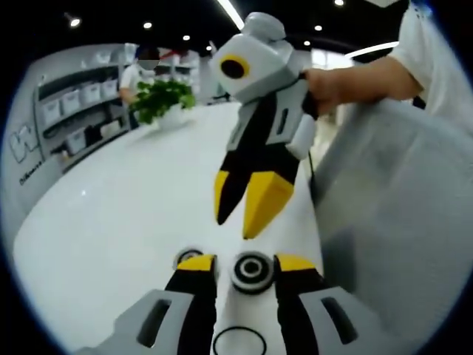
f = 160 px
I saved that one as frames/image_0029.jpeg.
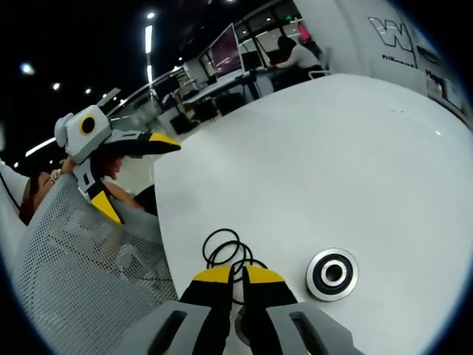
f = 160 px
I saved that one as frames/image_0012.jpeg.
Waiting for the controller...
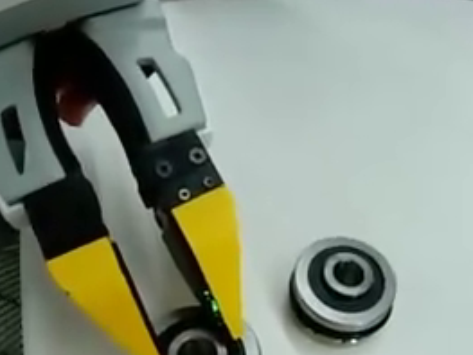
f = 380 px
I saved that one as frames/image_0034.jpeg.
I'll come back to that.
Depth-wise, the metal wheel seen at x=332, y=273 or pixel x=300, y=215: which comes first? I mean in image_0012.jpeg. The metal wheel seen at x=332, y=273
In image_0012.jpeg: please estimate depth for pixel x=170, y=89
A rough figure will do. 2.79m
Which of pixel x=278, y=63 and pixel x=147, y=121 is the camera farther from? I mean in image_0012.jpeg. Pixel x=147, y=121
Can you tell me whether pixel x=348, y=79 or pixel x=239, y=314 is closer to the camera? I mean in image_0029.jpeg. Pixel x=239, y=314
